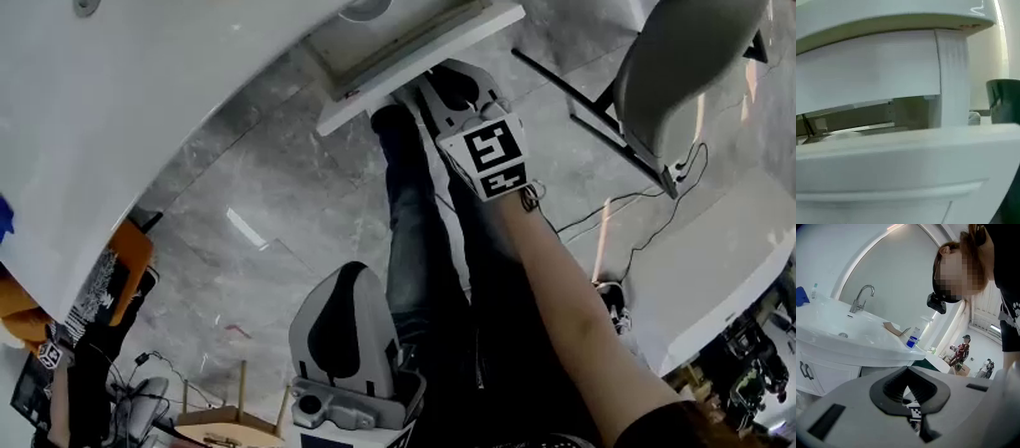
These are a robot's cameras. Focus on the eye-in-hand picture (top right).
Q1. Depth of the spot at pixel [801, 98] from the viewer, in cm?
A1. Approximately 18.0 centimetres.

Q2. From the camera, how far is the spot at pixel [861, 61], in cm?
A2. Approximately 19.6 centimetres.

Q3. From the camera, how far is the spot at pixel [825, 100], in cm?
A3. Approximately 19.1 centimetres.

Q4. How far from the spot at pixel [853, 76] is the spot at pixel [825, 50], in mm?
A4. Approximately 57 millimetres.

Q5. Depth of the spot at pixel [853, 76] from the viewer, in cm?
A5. Approximately 19.7 centimetres.

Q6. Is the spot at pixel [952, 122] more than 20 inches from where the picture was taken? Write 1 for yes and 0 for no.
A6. 0

